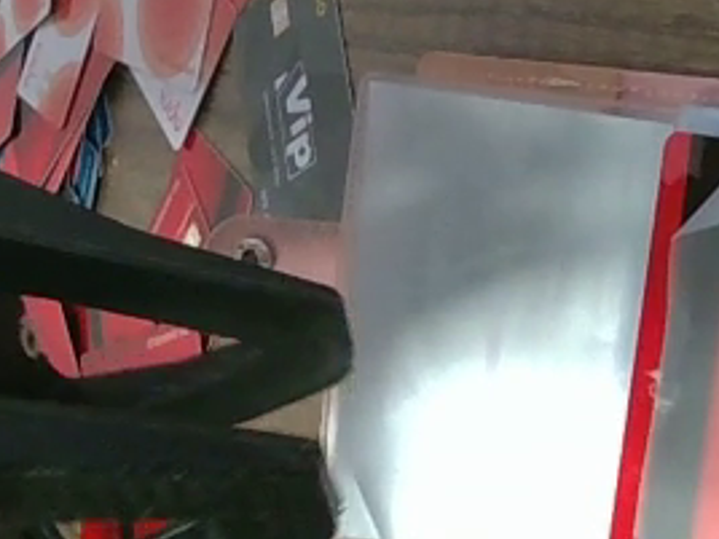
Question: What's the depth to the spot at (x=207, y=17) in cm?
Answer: About 33.2cm.

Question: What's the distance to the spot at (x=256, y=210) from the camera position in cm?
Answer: 30.8cm or so.

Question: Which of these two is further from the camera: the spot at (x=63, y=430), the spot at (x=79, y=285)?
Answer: The spot at (x=79, y=285) is further.

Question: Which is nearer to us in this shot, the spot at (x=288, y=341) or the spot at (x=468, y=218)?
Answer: The spot at (x=288, y=341), I think.

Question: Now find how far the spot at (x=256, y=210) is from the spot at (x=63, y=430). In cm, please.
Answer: Estimated: 18.2cm.

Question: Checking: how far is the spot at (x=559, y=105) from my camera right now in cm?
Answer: Estimated at 19.5cm.

